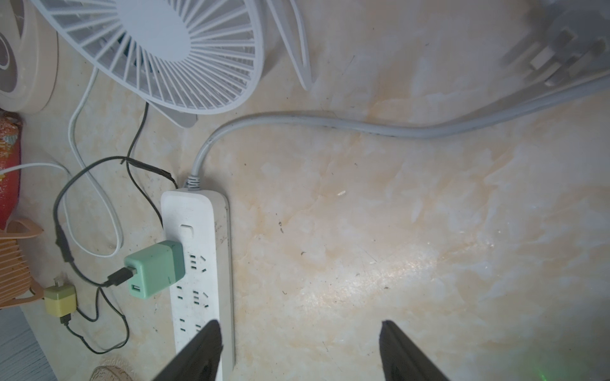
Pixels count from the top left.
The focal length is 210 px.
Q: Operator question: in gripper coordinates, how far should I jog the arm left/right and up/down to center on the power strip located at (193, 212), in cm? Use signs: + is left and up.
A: (11.2, -2.1)
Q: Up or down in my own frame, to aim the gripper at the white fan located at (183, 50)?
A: up
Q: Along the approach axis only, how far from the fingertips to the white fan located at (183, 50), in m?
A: 0.094
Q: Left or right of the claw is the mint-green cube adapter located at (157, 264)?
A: left
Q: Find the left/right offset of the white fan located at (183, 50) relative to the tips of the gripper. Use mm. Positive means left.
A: 76
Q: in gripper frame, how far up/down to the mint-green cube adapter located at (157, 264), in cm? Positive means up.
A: -6.0
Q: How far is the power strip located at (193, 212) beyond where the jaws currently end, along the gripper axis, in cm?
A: 12.5
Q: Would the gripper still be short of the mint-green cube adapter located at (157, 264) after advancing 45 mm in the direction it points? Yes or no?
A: yes
